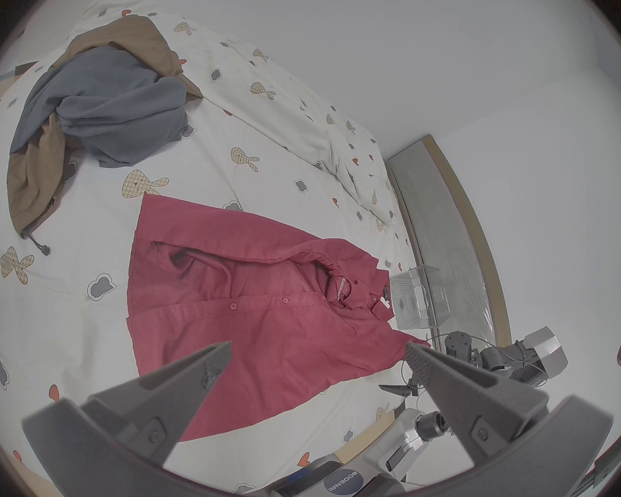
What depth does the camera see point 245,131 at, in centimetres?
46.1 centimetres
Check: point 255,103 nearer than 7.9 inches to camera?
No
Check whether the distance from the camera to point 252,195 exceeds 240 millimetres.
Yes
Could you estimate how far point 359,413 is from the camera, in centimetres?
36.1 centimetres
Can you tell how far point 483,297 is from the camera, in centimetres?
68.4 centimetres
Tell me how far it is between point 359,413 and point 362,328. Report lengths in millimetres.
232 millimetres
